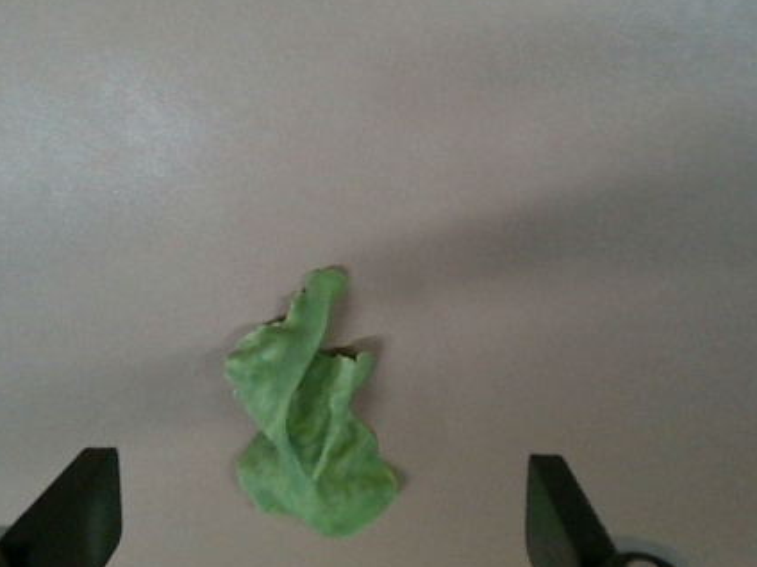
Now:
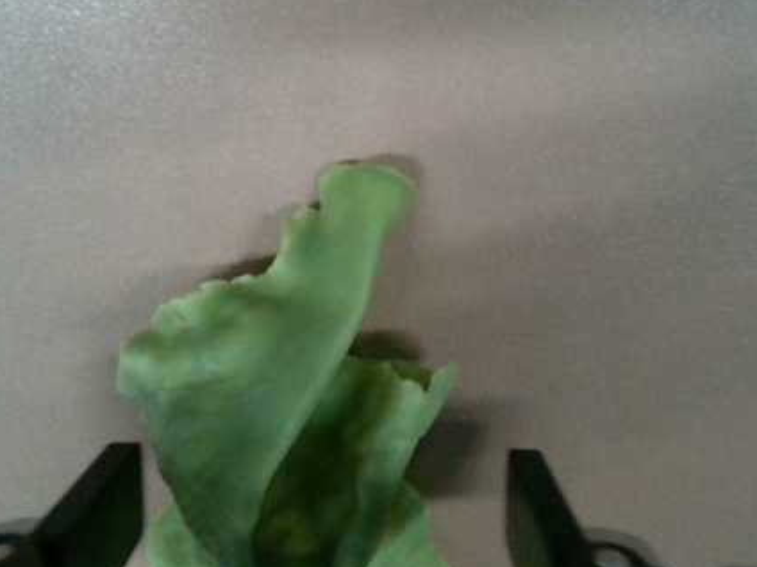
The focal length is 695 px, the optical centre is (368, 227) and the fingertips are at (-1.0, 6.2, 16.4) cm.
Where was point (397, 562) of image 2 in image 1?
[359, 462]
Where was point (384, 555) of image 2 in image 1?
[351, 456]
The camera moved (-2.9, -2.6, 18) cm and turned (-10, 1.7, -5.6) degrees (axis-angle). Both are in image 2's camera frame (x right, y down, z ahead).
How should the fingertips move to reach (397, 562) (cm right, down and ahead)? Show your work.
Match in image 1: (359, 462)
Lens distortion: small
Corrected for the turn = (359, 462) rotated by (10, -1.7, 5.6) degrees = (323, 331)
Disparity in y = 331 − 562 = -231 px
Pixels from centre = 331 − 227 = 104 px
Depth = (focal length × move down − pixels from centre × move ahead) ÷ disparity = (695 × (-2.6) − 104 × 18) ÷ (-231) = (-1807 − 1872) ÷ (-231) = -3679 ÷ (-231) = 15.9 cm
Right of the camera = (x − centre x) × depth ÷ focal length = (397 − 368) × 15.9 ÷ 695 = 0.7 cm
Down from the camera = (y − centre y) × depth ÷ focal length = (562 − 227) × 15.9 ÷ 695 = 7.7 cm
From the fingertips = (right, down, depth) − fingertips = (0.7, 7.7, 15.9) − (-1.0, 6.2, 16.4) = (1.7, 1.5, -0.5) cm
Would the fingertips close on that exact spot? maybe
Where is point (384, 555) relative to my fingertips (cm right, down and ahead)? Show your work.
Match in image 1: (351, 456)
Lens distortion: small
Corrected for the turn = (351, 456) rotated by (10, -1.7, 5.6) degrees = (316, 324)
Disparity in y = 324 − 555 = -231 px
Pixels from centre = 324 − 227 = 97 px
Depth = (focal length × move down − pixels from centre × move ahead) ÷ disparity = (695 × (-2.6) − 97 × 18) ÷ (-231) = (-1807 − 1746) ÷ (-231) = -3553 ÷ (-231) = 15.4 cm
Right of the camera = (x − centre x) × depth ÷ focal length = (384 − 368) × 15.4 ÷ 695 = 0.4 cm
Down from the camera = (y − centre y) × depth ÷ focal length = (555 − 227) × 15.4 ÷ 695 = 7.3 cm
From the fingertips = (right, down, depth) − fingertips = (0.4, 7.3, 15.4) − (-1.0, 6.2, 16.4) = (1.4, 1.1, -1.0) cm
Would the fingertips close on that exact spot? maybe
